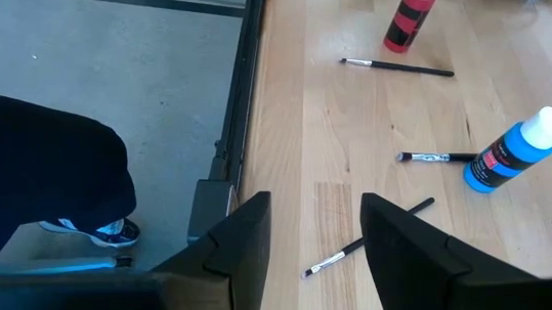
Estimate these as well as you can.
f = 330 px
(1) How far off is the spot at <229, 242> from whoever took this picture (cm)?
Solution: 7.0 centimetres
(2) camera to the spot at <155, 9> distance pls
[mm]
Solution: 1630 millimetres
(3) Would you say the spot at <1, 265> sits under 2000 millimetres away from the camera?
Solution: yes
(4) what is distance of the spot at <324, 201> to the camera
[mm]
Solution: 299 millimetres
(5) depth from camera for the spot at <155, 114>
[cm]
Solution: 133.3 centimetres
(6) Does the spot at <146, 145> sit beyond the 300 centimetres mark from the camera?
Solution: no
